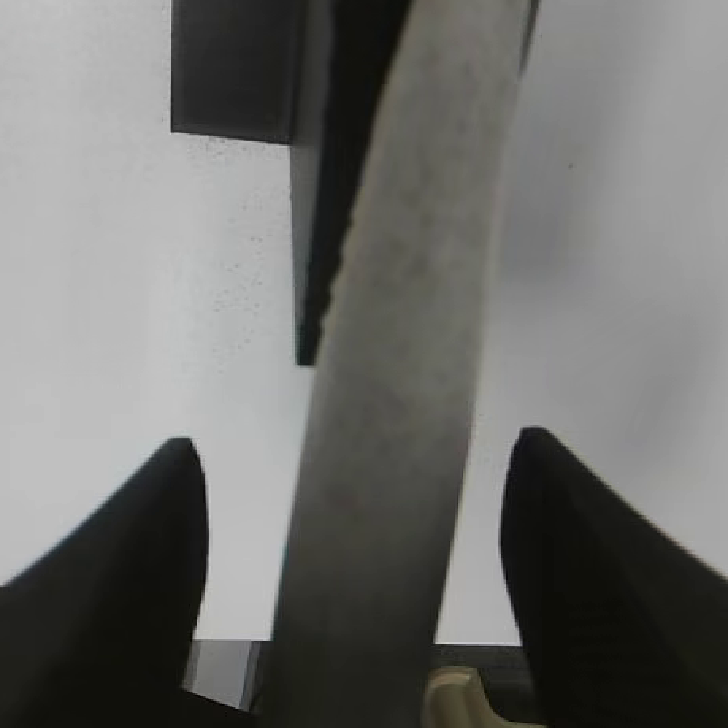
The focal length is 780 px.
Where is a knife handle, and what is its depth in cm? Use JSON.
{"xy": [405, 300], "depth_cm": 7.4}
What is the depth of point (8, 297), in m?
0.219
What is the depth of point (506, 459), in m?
0.268
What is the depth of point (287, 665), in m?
0.090
